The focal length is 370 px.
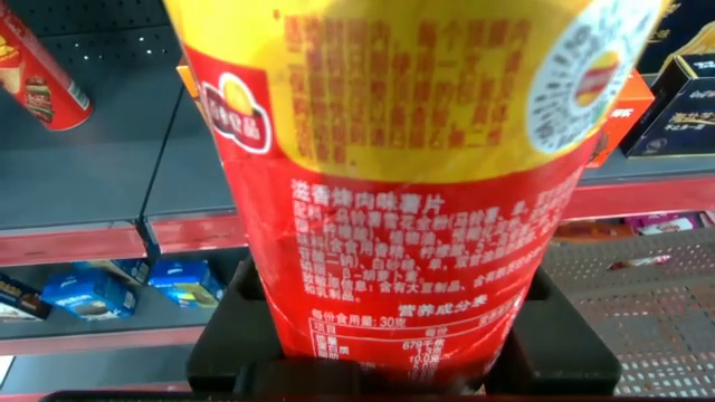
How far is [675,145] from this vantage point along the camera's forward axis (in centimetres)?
40.1

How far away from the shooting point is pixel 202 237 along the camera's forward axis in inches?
17.11

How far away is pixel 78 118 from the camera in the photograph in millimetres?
501

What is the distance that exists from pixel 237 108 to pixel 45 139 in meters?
0.62

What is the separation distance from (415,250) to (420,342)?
2.2cm

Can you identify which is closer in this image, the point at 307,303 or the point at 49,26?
the point at 307,303

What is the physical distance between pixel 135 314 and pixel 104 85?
49.1 centimetres

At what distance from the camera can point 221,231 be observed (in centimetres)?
43.2

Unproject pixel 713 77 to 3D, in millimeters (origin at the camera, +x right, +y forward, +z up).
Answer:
(331, 335, 116)

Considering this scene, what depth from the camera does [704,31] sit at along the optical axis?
452 millimetres

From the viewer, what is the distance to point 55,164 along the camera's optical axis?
46.8 centimetres

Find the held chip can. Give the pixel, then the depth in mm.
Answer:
(391,223), 48 mm

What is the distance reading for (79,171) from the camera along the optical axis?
17.99 inches

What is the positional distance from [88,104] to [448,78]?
0.62 m

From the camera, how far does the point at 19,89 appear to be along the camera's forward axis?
0.42 m

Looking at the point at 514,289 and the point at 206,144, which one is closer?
the point at 514,289

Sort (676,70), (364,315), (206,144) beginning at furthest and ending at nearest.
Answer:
1. (206,144)
2. (676,70)
3. (364,315)

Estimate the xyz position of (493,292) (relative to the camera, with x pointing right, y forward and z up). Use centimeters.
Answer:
(2.2, 5.8, -1.4)

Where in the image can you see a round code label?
[598,67]
